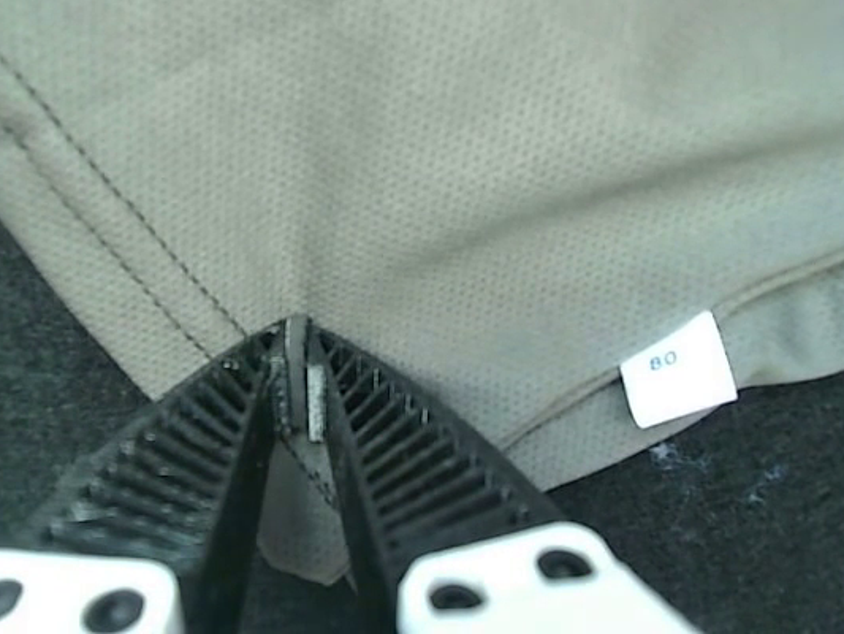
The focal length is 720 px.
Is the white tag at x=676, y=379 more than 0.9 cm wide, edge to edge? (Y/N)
Y
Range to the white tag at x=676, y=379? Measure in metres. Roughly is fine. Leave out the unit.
0.15
